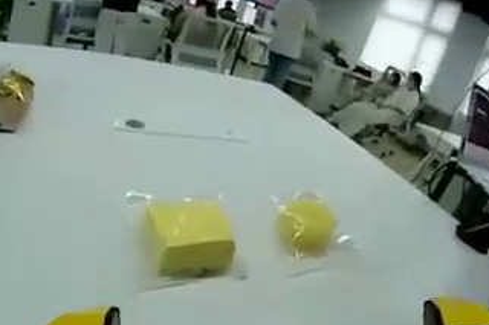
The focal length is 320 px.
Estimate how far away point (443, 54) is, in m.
4.565
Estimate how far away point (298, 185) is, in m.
0.610
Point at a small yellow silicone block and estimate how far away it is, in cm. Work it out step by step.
Position in the image: (191, 234)
Edge pixels: (150, 238), (233, 238)
Span in pixels = 233 - 150 = 83 px
Actual span ~ 8.8 cm
Distance = focal length * actual span / span in pixels = 320 * 8.8 / 83 = 33.9 cm
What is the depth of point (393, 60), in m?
5.223
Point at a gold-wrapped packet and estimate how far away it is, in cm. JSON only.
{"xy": [0, 106], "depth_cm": 37.2}
